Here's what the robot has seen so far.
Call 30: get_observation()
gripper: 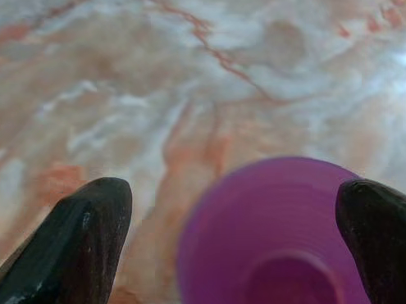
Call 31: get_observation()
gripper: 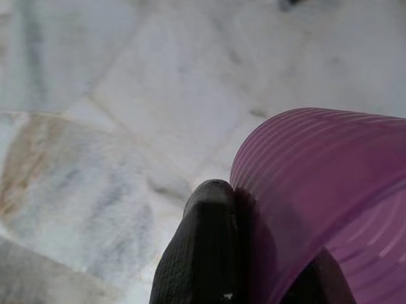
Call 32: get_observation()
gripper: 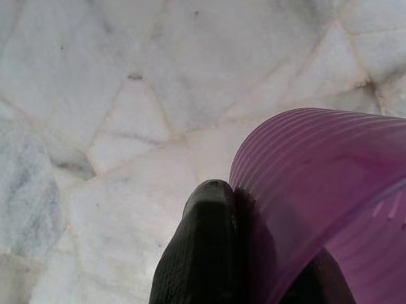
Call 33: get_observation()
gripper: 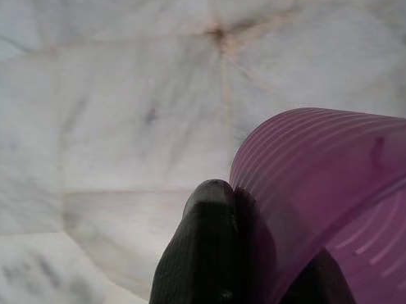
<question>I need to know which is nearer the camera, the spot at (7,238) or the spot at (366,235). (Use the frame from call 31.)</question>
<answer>The spot at (366,235).</answer>
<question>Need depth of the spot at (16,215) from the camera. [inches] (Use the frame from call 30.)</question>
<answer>9.8 inches.</answer>
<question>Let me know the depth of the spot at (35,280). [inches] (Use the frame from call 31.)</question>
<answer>31.8 inches.</answer>
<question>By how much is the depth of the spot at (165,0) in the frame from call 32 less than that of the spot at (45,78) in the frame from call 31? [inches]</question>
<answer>4.7 inches.</answer>
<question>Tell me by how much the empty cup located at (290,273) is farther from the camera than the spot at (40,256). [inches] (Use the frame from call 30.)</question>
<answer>4.5 inches.</answer>
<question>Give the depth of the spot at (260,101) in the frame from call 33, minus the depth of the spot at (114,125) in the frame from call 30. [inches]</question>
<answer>15.7 inches.</answer>
